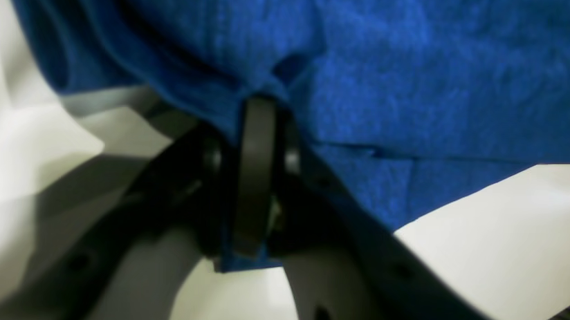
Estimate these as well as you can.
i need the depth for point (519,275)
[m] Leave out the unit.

0.304

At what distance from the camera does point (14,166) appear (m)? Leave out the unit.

0.089

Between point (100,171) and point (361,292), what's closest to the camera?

point (361,292)

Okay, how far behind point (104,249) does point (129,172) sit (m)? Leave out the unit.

0.046

